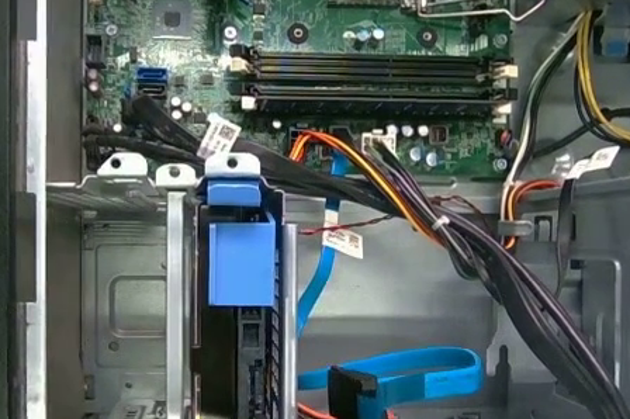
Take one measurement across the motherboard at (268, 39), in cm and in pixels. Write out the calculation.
Physical size: about 24.4 cm
Edge pixels: (85, 39), (511, 39)
Apparent size = 511 - 85 = 426 px
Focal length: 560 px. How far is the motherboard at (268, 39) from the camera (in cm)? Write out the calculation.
Depth = focal length * physical size / apparent size = 560 * 24.4 / 426 = 32.1 cm
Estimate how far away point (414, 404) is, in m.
0.35
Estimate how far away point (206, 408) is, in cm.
18.1
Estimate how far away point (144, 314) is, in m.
0.33
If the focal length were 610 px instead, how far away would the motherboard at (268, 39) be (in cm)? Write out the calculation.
Depth = focal length * physical size / apparent size = 610 * 24.4 / 426 = 34.9 cm
